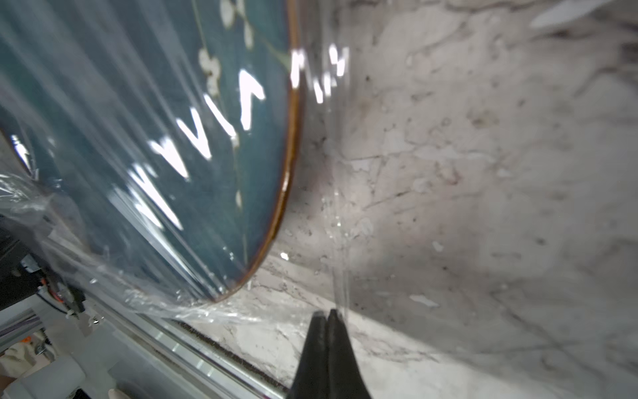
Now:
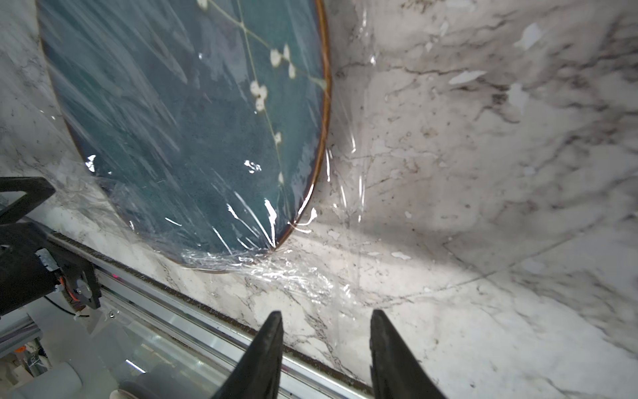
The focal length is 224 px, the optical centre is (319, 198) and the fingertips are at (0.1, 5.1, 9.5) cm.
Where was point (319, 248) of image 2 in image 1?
[309, 278]
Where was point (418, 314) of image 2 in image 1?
[445, 376]
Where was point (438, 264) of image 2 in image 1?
[481, 319]
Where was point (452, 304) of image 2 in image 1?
[498, 373]
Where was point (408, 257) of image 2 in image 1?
[434, 304]
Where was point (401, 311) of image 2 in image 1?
[420, 368]
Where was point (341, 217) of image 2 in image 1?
[338, 242]
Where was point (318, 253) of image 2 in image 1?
[308, 284]
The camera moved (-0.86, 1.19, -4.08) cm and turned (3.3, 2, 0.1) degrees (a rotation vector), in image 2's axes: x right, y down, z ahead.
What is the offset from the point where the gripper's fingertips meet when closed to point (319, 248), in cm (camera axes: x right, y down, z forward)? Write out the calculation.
In image 1: (309, 278)
Lens distortion: small
Without the rotation = (309, 278) rotated by (-3.3, -2, -0.1) degrees = (301, 293)
Parallax in y = 293 − 248 = 45 px
Pixels from centre = 293 − 198 = 95 px
Depth = (focal length × move down − pixels from centre × move ahead) / parallax = (224 × 1.19 − 95 × (-4.08)) / 45 = (266.56 − (-387.6)) / 45 = 654.16 / 45 = 14.5 cm
Right of the camera ≈ 0.0 cm
Down from the camera ≈ 3.1 cm
From the fingertips = (right, down, depth) − fingertips = (0.0, 3.1, 14.5) − (0.1, 5.1, 9.5) = (-0.1, -2.0, 5.0) cm
Between the fingers? no
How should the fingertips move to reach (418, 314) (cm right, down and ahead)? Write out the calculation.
In image 1: (445, 376)
Lens distortion: small
Without the rotation = (445, 376) rotated by (-3.3, -2, -0.1) degrees = (441, 394)
Parallax in y = 394 − 314 = 80 px
Pixels from centre = 394 − 198 = 196 px
Depth = (focal length × move down − pixels from centre × move ahead) / parallax = (224 × 1.19 − 196 × (-4.08)) / 80 = (266.56 − (-799.68)) / 80 = 1066.24 / 80 = 13.3 cm
Right of the camera ≈ 5.9 cm
Down from the camera ≈ 6.5 cm
From the fingertips = (right, down, depth) − fingertips = (5.9, 6.5, 13.3) − (0.1, 5.1, 9.5) = (5.8, 1.4, 3.8) cm
Between the fingers? no
